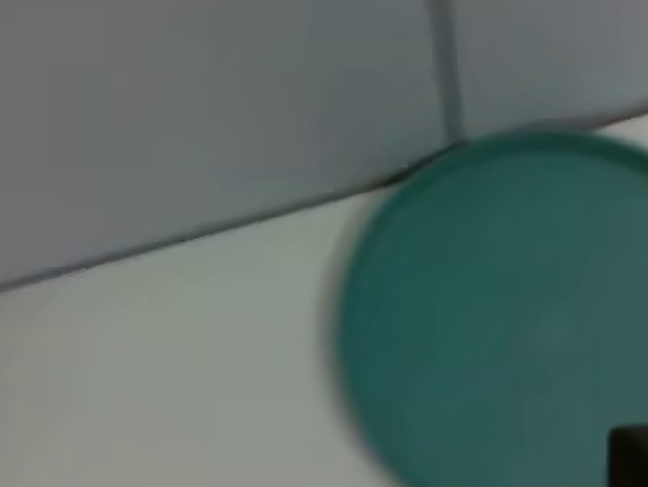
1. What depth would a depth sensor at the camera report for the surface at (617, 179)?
The camera sees the surface at (617, 179) at a depth of 52.1cm.
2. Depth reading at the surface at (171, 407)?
Seen from the camera, the surface at (171, 407) lies at a depth of 52.6cm.
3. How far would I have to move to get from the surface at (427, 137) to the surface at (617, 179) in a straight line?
As the crow flies, the surface at (427, 137) to the surface at (617, 179) is 10.6cm.
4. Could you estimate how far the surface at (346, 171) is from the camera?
The z-distance from the camera to the surface at (346, 171) is 54.0cm.
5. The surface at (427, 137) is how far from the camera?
The surface at (427, 137) has a depth from the camera of 52.7cm.
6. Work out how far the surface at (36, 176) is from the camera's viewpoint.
The picture puts the surface at (36, 176) at a depth of 47.0cm.
